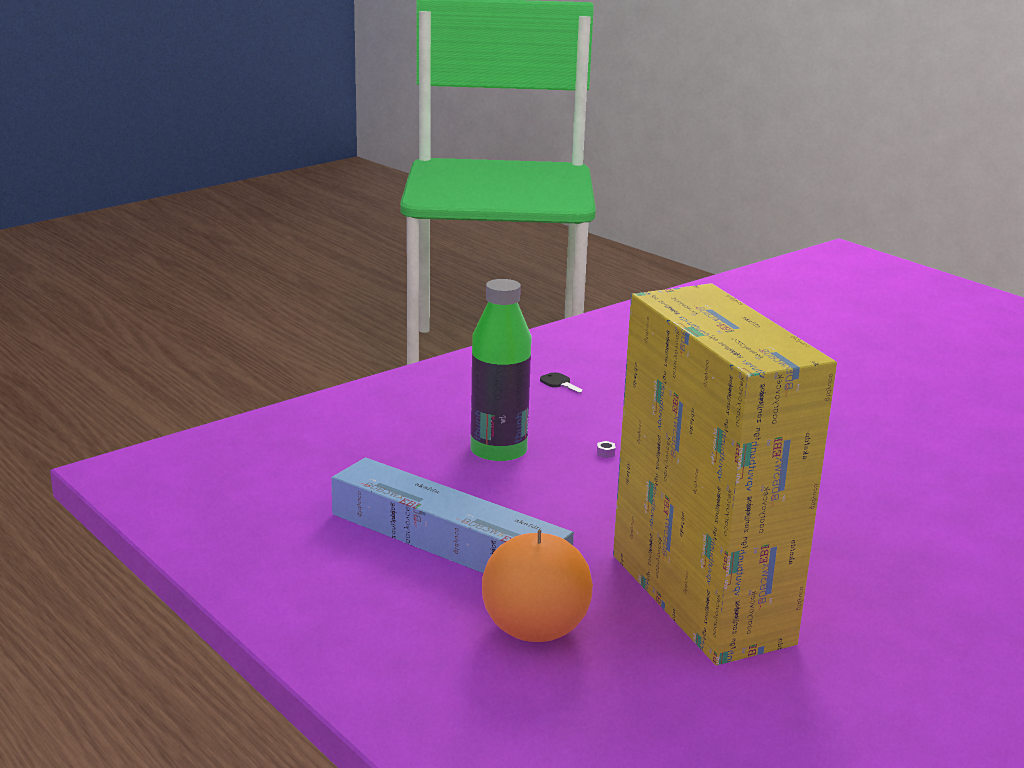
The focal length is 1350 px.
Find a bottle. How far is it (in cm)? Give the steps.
Location: (500, 376)
Edge pixels: (499, 460), (503, 279)
Size in the image = √((503 - 499)² + (460 - 279)²) = 181 px
Actual size ≈ 16.6 cm
Depth = focal length · actual size / size in the image = 1350 · 16.6 / 181 = 123.8 cm
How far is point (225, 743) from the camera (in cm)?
204.3
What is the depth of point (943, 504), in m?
1.174
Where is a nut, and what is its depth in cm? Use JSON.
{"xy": [606, 449], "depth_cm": 123.2}
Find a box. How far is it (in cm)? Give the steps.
Location: (429, 513)
Edge pixels: (436, 554), (459, 491)
Size in the image = √((459 - 436)² + (554 - 491)²) = 67 px
Actual size ≈ 5.4 cm
Depth = focal length · actual size / size in the image = 1350 · 5.4 / 67 = 108.8 cm
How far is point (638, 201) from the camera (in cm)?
416.6
